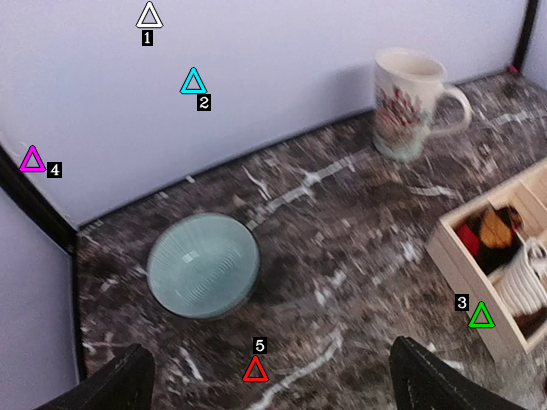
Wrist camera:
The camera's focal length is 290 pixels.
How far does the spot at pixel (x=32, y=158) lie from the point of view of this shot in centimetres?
32cm.
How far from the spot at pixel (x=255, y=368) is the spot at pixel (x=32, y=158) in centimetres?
39cm.
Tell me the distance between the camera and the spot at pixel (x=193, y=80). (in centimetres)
35cm.
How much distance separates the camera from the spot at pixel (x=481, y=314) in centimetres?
22cm.
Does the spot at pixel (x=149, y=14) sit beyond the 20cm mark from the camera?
Yep.
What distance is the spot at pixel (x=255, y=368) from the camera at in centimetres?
25cm.
